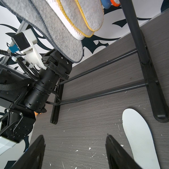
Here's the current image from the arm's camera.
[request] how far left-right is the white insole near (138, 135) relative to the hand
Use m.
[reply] Right by 0.196 m.
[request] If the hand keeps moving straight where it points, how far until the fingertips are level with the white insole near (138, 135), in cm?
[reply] 14.3 cm.
